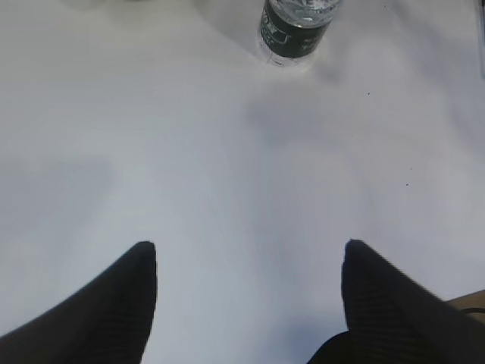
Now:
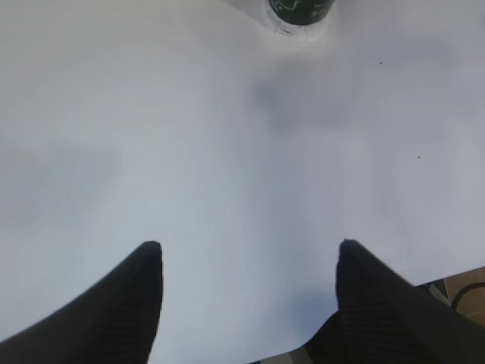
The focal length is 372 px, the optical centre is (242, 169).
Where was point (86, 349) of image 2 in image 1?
on the gripper
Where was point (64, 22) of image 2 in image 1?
[64, 52]
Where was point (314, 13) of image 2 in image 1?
[304, 46]
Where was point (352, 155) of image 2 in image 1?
[342, 181]
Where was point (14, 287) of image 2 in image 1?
[7, 312]
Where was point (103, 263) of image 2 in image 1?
hidden
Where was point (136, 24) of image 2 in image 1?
[134, 55]
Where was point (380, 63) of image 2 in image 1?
[368, 92]
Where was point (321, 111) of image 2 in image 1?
[312, 138]
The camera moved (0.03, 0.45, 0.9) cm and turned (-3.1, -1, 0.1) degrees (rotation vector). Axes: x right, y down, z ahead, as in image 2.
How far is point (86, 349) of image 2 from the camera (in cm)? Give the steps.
Same point in image 1: it moves with the camera, so can't triangulate
Depth by eye ~ 6.7 cm
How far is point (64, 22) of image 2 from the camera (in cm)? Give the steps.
Same point in image 1: (64, 52)
Lens distortion: small
Corrected for the turn = (64, 52) rotated by (3.1, 1, -0.1) degrees = (68, 31)
Parallax in y = 31 - 22 = 9 px, too small to triangulate
Depth by eye ~ 35.0 cm
